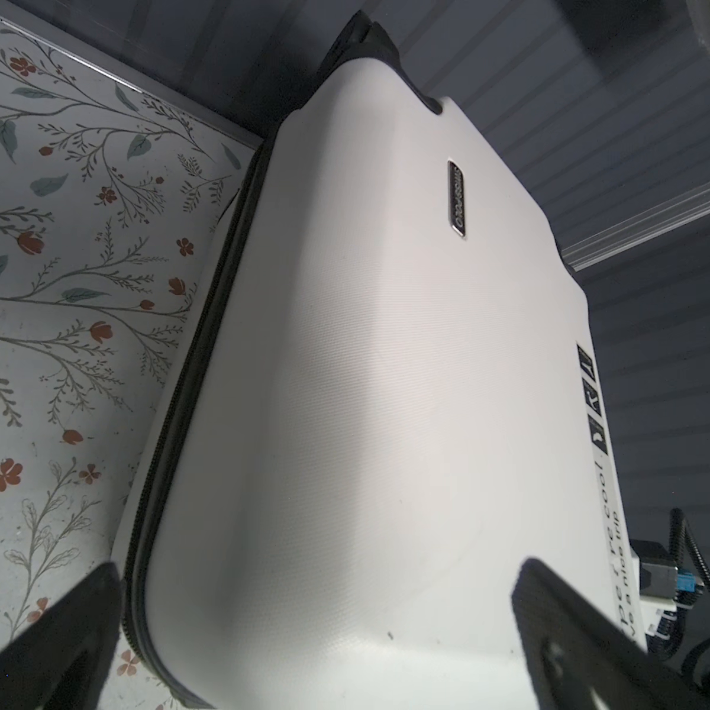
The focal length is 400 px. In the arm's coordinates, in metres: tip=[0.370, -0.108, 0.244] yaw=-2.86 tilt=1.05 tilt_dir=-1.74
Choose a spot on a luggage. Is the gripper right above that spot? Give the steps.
Luggage: pixel (378, 449)
Where the gripper would land: (229, 577)
Offset right in the image ≈ 0.042 m
Offset up in the image ≈ 0.038 m
Image right, in the arm's axes = (cos(yaw), sin(yaw)) = (cos(-2.86), sin(-2.86)) = (-0.961, -0.278)
Image up, in the arm's axes = (-sin(yaw), cos(yaw)) = (0.278, -0.961)
Move = offset right · image right + offset up · image up = 0.042 · (-0.961, -0.278) + 0.038 · (0.278, -0.961) = (-0.030, -0.048) m
Goal = tip + move = (0.370, -0.108) + (-0.030, -0.048) = (0.340, -0.156) m
Distance to move = √((-0.030)² + (-0.048)²) = 0.057 m
Lined up (within 0.02 m)? 0.057 ≥ 0.02, so no
